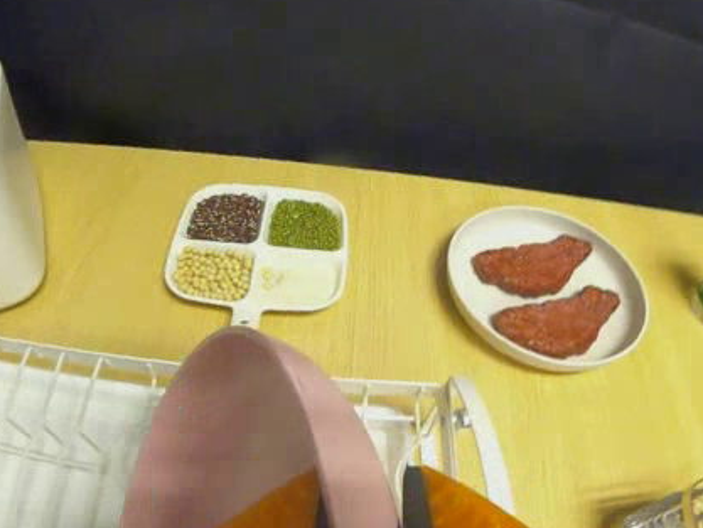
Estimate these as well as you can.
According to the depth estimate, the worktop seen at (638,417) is 413 millimetres from the camera.
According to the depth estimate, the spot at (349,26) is 544 millimetres from the camera.
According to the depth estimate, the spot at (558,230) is 552 millimetres from the camera.
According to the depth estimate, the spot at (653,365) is 454 millimetres from the camera.
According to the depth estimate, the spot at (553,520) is 344 millimetres from the camera.
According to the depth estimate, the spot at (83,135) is 620 millimetres from the camera.
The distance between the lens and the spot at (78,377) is 382 millimetres.
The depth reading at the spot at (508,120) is 657 millimetres.
